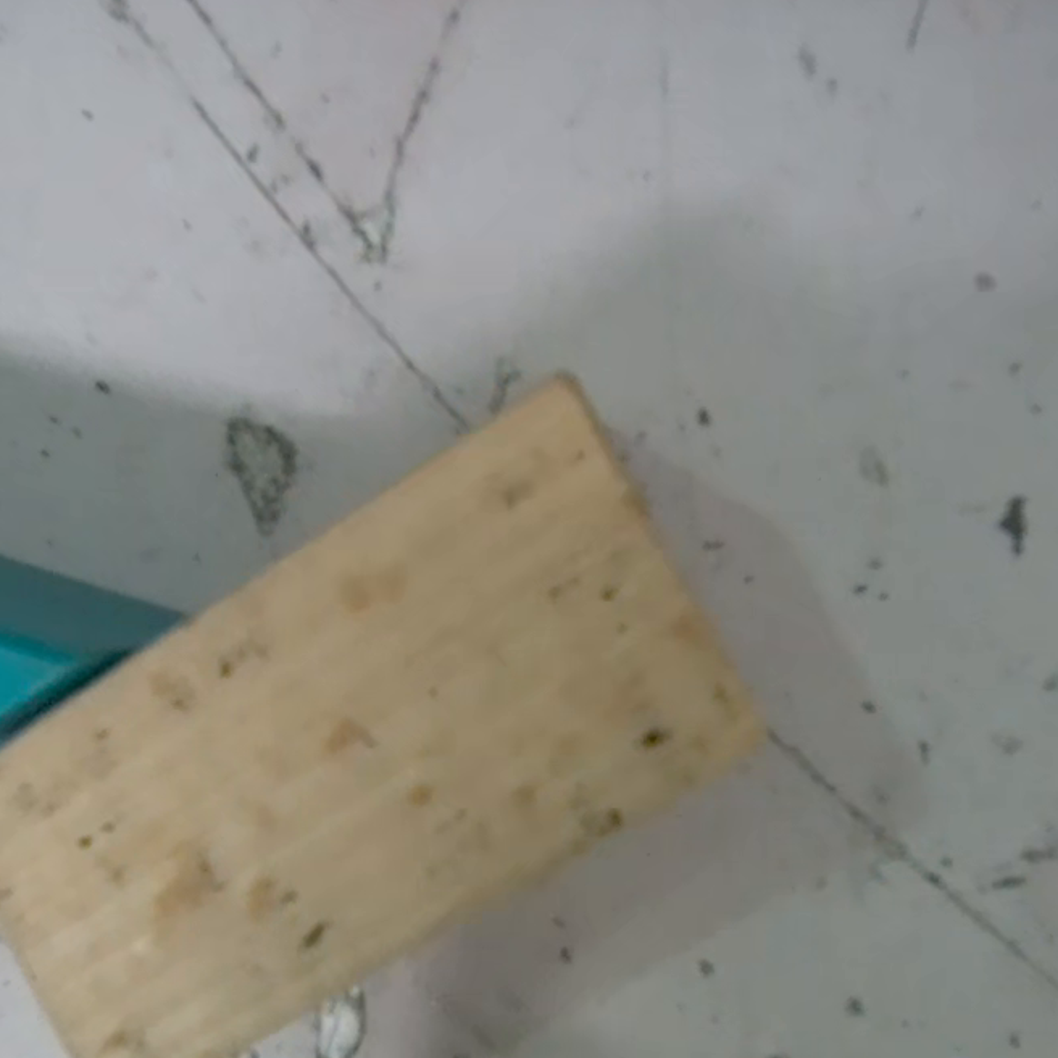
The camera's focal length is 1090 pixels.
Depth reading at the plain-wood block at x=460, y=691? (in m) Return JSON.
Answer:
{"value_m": 0.080}
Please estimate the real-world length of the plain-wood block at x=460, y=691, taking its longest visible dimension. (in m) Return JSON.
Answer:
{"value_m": 0.059}
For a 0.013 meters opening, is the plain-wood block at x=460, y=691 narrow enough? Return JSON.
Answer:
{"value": false}
